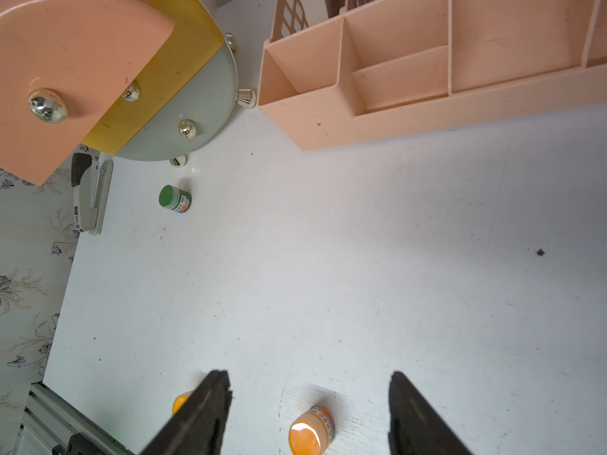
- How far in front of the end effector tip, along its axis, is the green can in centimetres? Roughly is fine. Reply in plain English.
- In the pointing direction, the distance still to close between the jaws and the green can is 31 centimetres.
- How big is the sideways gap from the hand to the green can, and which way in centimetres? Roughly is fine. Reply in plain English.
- The lateral shift required before the jaws line up with the green can is 19 centimetres left.
